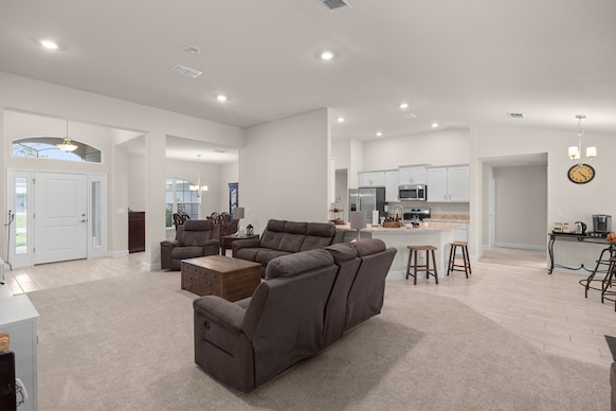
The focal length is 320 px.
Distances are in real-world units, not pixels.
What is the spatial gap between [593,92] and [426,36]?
7.40ft

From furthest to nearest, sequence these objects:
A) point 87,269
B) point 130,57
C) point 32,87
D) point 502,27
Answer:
1. point 87,269
2. point 32,87
3. point 130,57
4. point 502,27

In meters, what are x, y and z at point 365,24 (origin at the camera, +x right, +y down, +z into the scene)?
(0.52, -1.63, 2.84)

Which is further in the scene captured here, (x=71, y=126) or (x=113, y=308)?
(x=71, y=126)

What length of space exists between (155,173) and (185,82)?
7.20ft

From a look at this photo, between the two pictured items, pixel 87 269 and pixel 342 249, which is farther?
pixel 87 269

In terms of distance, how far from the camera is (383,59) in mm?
3599

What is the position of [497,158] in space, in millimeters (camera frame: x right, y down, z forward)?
(4263, -1057, 6962)

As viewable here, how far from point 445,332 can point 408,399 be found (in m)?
1.32

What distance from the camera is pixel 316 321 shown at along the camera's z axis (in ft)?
8.60

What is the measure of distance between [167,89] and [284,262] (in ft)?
13.3

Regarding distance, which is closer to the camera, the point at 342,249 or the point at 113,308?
the point at 342,249

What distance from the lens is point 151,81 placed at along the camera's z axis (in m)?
4.63

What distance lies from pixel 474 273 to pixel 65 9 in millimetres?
6818

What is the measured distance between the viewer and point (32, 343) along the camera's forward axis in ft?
6.12

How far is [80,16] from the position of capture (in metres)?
3.00

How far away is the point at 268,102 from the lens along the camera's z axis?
18.1 feet

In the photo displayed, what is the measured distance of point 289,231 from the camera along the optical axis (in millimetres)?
5993

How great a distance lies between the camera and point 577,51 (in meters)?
2.65

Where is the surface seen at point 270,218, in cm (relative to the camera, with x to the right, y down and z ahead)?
(-81, 29, 697)

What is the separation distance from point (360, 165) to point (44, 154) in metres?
7.46

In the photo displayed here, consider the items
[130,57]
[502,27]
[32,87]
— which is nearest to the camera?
[502,27]

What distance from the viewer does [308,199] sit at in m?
6.23
